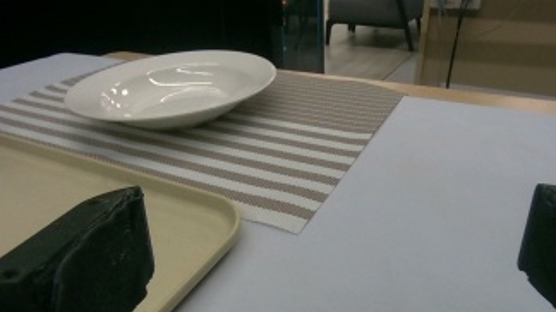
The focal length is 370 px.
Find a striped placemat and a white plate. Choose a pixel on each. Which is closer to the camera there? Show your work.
Striped placemat: at (270, 156), depth ≈ 32.3 cm
White plate: at (169, 90), depth ≈ 44.3 cm
Compare the depths: 32.3 < 44.3
Answer: striped placemat
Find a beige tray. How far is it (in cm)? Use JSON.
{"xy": [16, 180], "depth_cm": 30.1}
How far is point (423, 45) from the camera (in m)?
1.407
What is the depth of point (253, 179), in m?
0.295
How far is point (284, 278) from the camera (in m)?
0.211
